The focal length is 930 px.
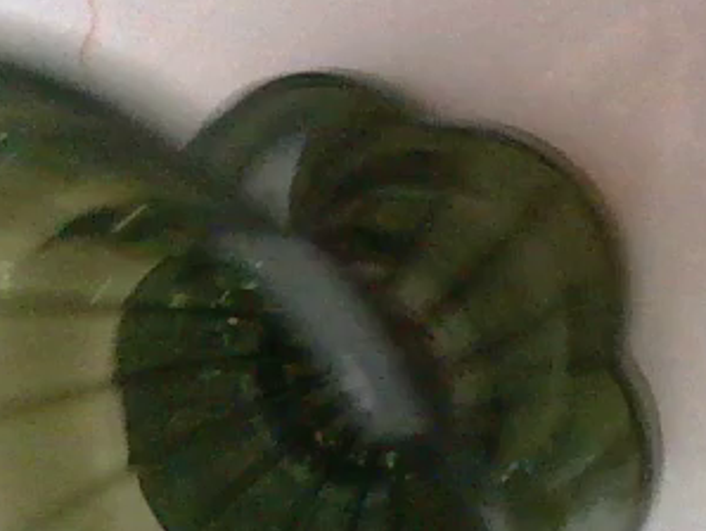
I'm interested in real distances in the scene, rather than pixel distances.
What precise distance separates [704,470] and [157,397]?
8.6 cm

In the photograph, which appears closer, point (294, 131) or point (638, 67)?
point (638, 67)

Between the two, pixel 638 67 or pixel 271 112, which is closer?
pixel 638 67

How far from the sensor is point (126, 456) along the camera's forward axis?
14.8 centimetres

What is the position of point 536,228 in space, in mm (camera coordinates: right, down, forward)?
(28, -6, 142)

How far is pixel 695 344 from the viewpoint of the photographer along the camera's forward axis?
137mm

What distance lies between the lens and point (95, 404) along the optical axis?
0.477 feet

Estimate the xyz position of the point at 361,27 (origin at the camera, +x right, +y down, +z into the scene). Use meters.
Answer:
(0.002, -0.038, 0.152)

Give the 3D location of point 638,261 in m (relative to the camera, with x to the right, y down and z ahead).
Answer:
(0.044, -0.001, 0.139)

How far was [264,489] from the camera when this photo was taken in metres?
0.148

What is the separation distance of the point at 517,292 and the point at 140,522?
6.8 centimetres

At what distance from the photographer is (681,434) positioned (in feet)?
0.460

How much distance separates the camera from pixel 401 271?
0.146 meters

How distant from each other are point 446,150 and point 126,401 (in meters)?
0.063

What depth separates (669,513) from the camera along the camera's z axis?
0.143m

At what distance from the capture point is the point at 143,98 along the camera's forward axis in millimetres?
172

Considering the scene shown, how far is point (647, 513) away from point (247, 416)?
6.6 cm

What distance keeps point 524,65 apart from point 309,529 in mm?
79

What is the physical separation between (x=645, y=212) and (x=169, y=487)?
0.085 meters

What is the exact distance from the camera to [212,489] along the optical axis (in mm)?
149
